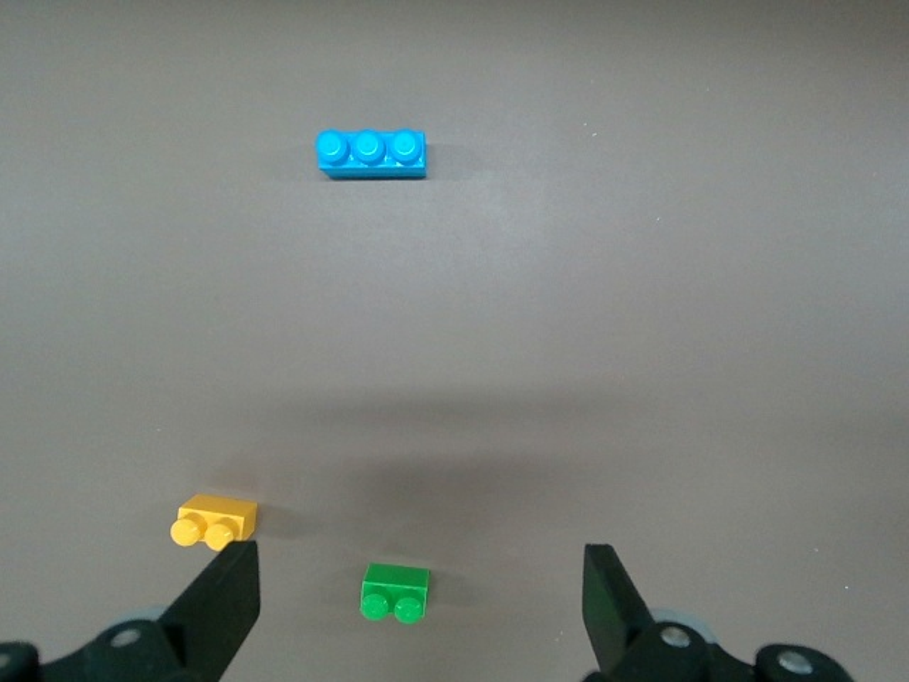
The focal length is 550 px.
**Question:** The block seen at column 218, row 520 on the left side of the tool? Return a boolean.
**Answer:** True

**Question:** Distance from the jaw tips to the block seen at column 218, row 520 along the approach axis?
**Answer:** 0.344 metres.

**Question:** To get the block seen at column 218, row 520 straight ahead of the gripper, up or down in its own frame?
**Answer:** Down.

